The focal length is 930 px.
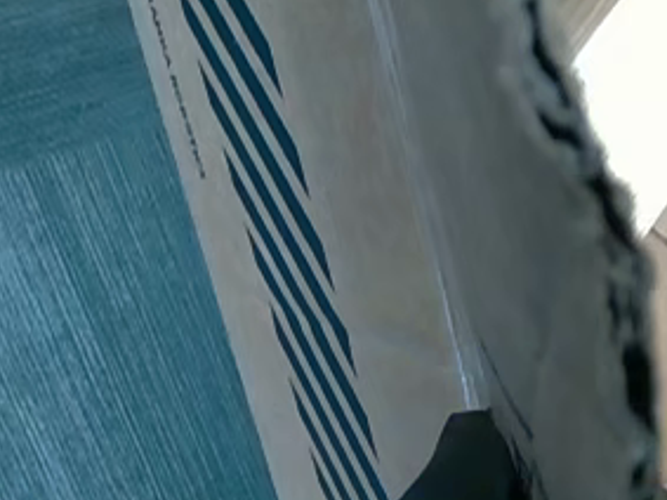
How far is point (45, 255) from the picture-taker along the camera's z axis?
0.321 m

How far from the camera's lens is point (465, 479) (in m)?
0.082

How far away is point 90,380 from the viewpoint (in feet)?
1.067

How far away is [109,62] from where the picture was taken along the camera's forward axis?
0.329m

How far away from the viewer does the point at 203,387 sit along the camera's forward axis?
0.339m

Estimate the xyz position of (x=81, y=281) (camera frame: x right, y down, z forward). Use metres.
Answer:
(-0.085, 0.011, 0.324)

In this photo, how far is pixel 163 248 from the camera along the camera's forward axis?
33.4 cm

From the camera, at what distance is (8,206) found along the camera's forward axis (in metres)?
0.316

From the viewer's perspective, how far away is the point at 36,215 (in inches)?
12.59

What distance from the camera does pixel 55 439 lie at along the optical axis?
0.321 meters

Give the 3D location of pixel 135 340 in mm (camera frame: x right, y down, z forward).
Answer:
(-69, 32, 331)
